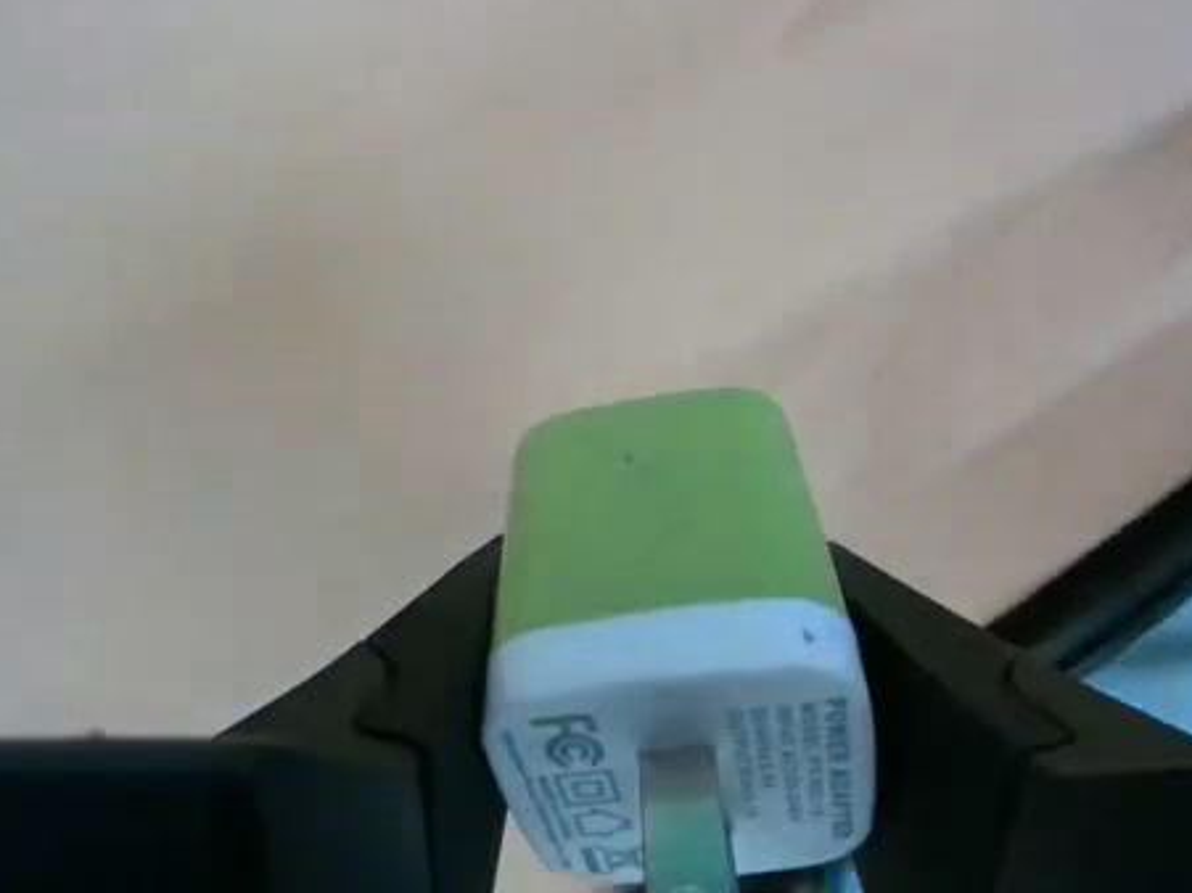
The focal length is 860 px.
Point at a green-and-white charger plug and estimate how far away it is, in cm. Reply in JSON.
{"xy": [662, 616], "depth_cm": 6.9}
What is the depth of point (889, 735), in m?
0.07
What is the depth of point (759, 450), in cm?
8.7
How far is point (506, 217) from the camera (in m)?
0.13
